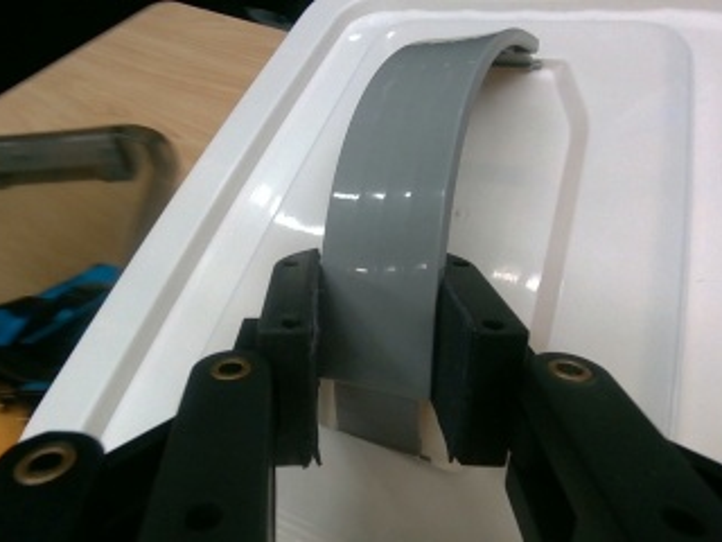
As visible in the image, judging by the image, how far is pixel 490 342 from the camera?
0.251 feet

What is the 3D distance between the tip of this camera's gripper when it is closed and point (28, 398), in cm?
15.1

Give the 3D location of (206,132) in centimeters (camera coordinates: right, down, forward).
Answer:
(-14.1, -12.6, 43.5)

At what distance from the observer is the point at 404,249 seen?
0.342 feet

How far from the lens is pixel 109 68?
0.51 m

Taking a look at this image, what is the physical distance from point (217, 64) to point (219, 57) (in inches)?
0.54

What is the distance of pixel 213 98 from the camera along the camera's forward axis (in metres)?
0.47

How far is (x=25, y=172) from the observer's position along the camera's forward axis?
9.82 inches

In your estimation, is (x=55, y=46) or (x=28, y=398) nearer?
(x=28, y=398)

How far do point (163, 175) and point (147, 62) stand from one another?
382 mm

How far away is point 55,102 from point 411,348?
21.09 inches

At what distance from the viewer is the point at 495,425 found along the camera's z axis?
0.08 m

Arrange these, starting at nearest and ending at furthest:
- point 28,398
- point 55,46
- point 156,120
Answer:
point 28,398, point 156,120, point 55,46

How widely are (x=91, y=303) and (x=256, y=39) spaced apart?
41.5cm

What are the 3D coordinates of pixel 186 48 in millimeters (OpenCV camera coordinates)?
(-195, -248, 530)

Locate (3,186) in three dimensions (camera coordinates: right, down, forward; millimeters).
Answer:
(-199, -47, 256)

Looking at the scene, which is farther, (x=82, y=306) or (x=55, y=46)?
(x=55, y=46)

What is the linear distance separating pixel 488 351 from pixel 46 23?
29.30 inches

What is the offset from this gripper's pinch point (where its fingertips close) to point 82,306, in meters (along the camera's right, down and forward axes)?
(-0.128, 0.010, 0.104)

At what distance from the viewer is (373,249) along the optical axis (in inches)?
4.31

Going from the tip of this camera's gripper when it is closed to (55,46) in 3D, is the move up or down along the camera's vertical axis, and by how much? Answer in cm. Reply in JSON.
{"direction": "up", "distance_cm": 29.2}

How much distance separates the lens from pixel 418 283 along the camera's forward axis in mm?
98

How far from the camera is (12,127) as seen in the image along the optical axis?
45.5 cm

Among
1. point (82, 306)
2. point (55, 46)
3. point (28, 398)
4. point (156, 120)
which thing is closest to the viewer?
point (28, 398)

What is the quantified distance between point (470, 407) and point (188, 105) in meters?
0.46
